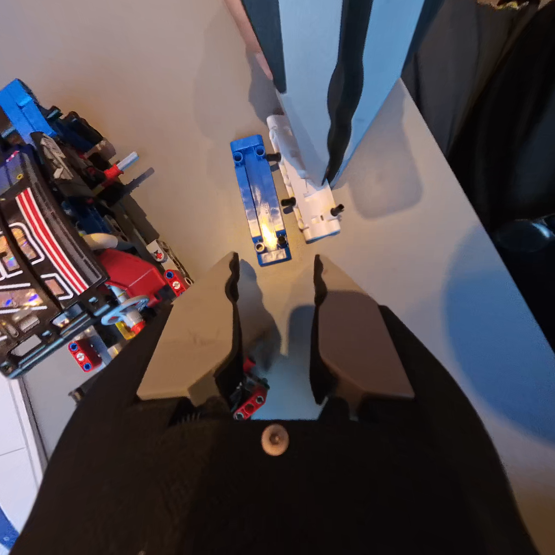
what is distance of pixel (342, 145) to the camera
0.134 m

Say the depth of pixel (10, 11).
0.181 m

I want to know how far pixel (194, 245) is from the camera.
0.173 m

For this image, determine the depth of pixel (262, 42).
0.092 m

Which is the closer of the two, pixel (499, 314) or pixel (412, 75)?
pixel (499, 314)

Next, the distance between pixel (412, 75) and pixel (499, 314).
0.224 m

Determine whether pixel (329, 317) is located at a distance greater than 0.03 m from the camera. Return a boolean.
true

